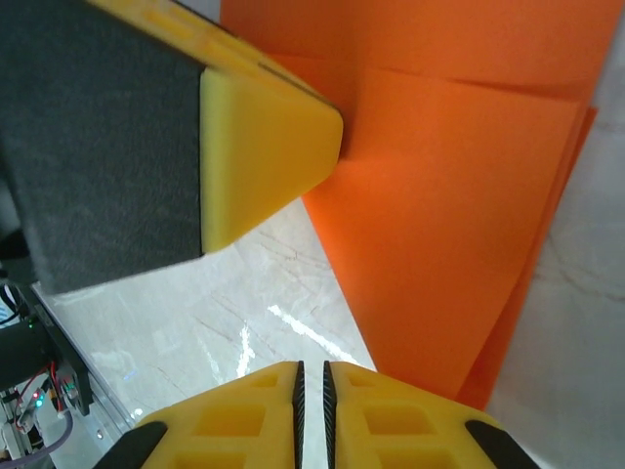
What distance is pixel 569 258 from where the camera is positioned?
6.8 cm

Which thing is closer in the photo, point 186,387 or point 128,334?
point 186,387

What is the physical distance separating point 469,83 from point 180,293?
0.499ft

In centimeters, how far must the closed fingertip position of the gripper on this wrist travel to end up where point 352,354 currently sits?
2.3

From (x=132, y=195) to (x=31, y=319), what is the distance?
44.8cm

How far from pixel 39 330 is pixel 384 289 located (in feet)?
1.448

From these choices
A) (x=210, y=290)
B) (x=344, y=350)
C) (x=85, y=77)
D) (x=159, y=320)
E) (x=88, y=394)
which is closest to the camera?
(x=85, y=77)

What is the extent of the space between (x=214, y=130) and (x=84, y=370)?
0.394 meters

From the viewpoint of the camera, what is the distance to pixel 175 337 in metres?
0.198

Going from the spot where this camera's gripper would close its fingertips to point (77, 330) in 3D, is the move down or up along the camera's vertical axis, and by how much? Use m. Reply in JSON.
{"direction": "down", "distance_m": 0.051}

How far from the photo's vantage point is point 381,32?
80 millimetres

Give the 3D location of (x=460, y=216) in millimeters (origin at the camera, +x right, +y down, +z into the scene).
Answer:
(31, -4, 79)

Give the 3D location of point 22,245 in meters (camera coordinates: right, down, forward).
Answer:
(-0.057, 0.002, 0.076)

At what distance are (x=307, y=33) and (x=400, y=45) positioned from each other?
0.026 m

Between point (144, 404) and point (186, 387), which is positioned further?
point (144, 404)

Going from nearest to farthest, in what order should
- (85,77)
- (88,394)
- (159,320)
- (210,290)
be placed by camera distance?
1. (85,77)
2. (210,290)
3. (159,320)
4. (88,394)

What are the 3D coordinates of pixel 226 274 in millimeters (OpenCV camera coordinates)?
(-31, 15, 147)

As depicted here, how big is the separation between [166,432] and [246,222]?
0.038 meters

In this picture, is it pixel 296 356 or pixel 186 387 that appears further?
pixel 186 387

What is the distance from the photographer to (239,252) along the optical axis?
0.451 feet

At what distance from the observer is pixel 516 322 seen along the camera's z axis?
0.253 feet

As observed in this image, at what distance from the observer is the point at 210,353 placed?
0.574ft

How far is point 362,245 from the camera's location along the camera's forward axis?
9.8 cm

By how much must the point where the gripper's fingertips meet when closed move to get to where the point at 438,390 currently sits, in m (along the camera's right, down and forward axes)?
(0.030, 0.003, 0.000)

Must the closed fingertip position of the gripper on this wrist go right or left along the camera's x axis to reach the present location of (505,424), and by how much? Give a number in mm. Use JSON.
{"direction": "right", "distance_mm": 43}

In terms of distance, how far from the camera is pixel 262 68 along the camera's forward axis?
78 mm

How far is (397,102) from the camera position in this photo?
0.081 metres
